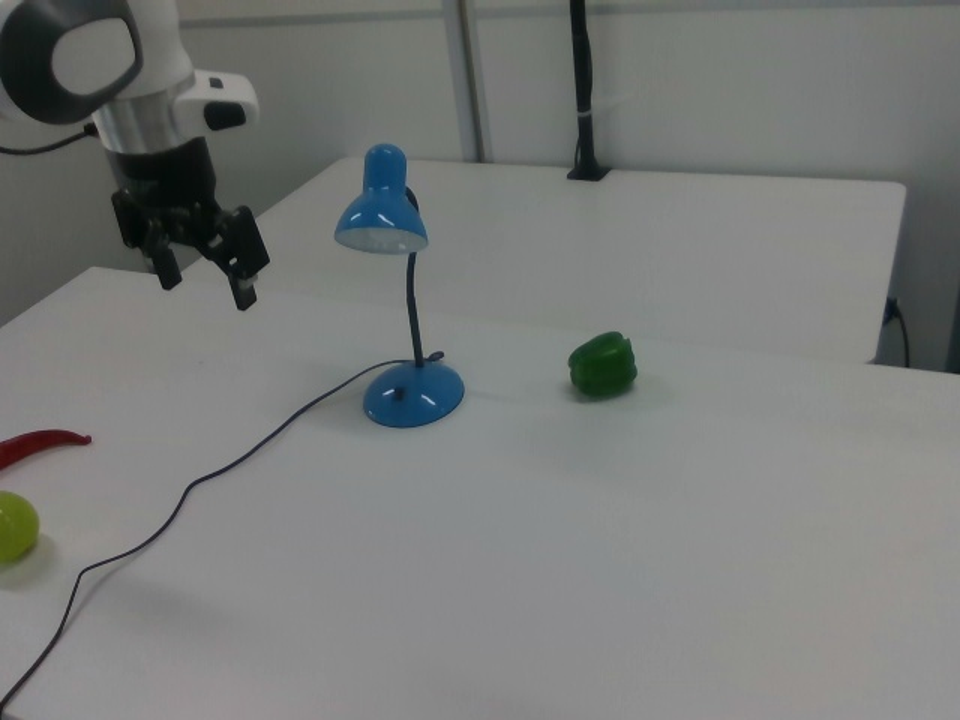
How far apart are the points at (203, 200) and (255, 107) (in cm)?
9.5
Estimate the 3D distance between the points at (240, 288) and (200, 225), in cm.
6.9
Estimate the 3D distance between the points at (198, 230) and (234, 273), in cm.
4.8
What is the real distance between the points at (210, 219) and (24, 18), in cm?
23.1
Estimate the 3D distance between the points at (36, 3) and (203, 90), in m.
0.152
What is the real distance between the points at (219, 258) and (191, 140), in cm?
10.4
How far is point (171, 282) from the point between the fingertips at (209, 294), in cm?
4.3
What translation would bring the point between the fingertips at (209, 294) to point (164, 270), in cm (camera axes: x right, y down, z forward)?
-4.3, -2.3, -0.1
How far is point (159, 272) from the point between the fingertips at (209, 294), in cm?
5.1
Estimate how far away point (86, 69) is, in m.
0.628
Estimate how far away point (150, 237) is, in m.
0.833
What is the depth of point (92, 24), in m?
0.622
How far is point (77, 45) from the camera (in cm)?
61.8
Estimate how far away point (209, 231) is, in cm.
80.1
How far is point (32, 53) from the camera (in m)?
0.599
